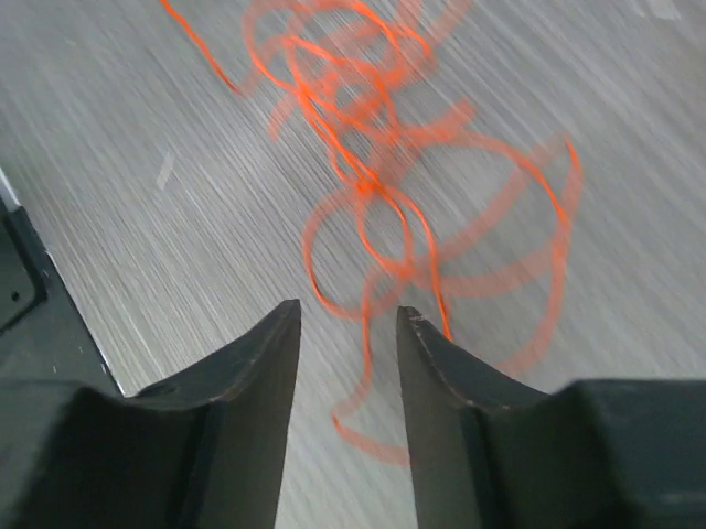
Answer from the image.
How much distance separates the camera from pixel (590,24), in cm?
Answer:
About 23.0 cm from the camera.
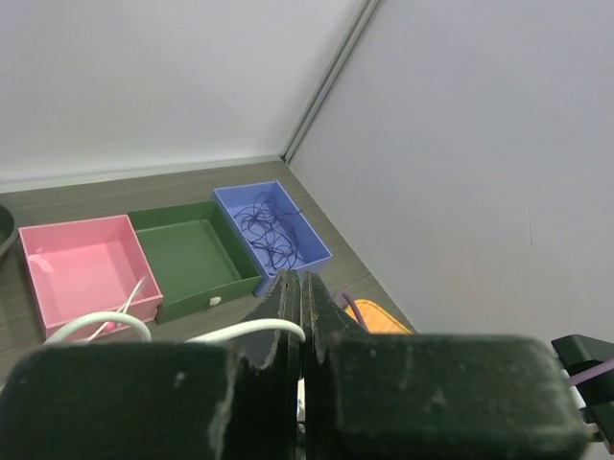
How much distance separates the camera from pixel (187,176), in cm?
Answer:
About 85.3 cm from the camera.
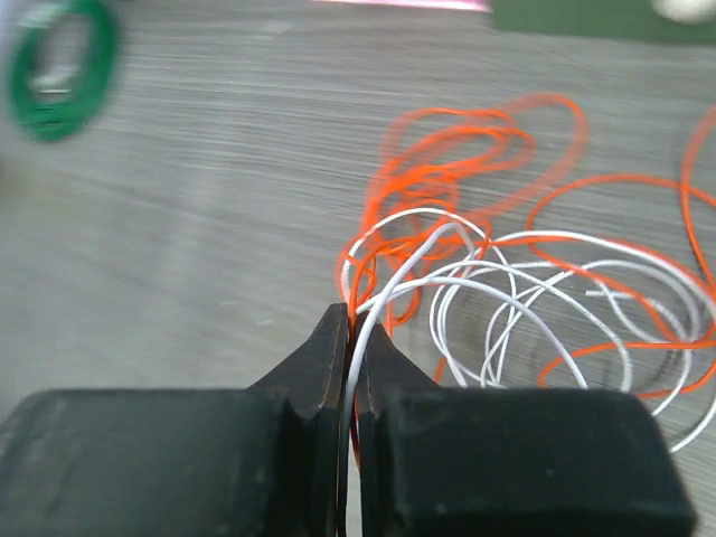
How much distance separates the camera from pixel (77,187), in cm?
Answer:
About 38.5 cm from the camera.
